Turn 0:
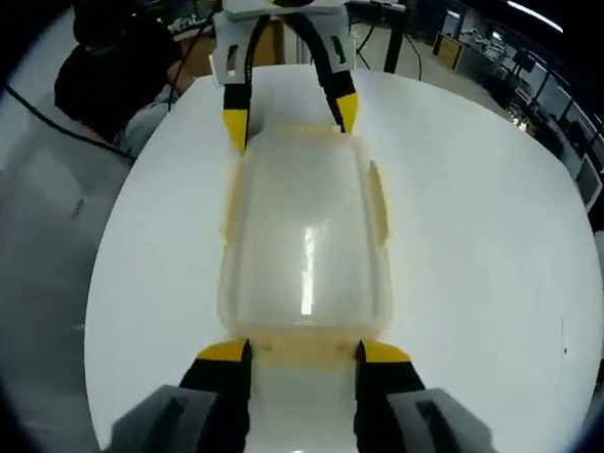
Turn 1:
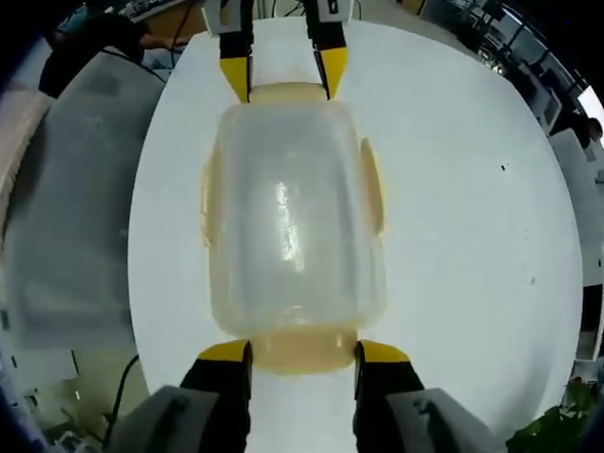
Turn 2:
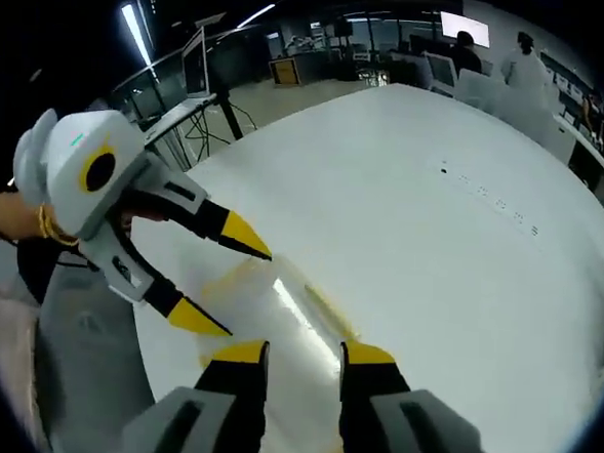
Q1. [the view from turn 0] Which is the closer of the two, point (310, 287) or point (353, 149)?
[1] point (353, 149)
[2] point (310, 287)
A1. [2]

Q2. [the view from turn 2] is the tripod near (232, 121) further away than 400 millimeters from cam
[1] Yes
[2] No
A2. [1]

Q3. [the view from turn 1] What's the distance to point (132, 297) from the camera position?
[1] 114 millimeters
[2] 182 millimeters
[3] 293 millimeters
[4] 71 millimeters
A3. [2]

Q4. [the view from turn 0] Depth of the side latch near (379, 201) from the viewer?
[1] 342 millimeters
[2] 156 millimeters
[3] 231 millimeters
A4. [2]

